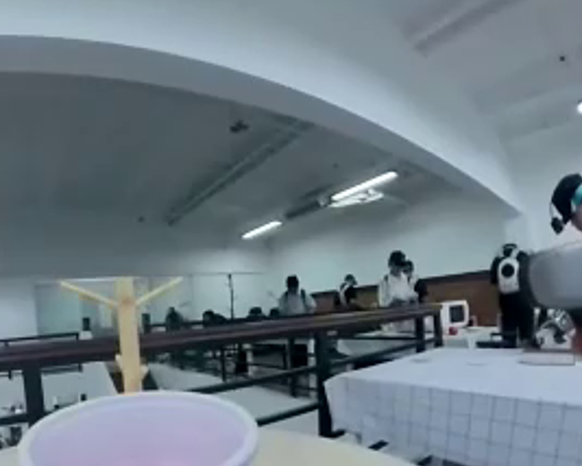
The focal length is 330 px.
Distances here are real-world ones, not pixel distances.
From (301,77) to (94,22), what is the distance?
110.8 cm

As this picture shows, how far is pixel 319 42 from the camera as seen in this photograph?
2.293m

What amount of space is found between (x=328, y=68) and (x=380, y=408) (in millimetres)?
1936

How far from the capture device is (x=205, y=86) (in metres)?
1.616

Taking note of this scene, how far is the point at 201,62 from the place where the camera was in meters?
1.461

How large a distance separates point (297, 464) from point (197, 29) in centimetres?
179.2

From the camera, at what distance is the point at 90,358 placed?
2.777 ft

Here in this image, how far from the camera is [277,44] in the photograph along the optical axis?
6.344ft

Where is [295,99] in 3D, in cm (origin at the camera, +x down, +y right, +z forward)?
(-73.1, 5.2, 191.5)

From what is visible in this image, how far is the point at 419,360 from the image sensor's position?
159.8cm

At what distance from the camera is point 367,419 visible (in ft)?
3.905

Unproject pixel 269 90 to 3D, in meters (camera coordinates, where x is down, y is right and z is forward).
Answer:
(-0.741, -0.078, 1.786)

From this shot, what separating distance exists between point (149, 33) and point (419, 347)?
8.346 feet

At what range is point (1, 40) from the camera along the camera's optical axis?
35.04 inches

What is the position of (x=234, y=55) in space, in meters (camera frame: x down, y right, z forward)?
(-0.877, -0.217, 1.624)

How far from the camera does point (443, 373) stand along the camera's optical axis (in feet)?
4.159
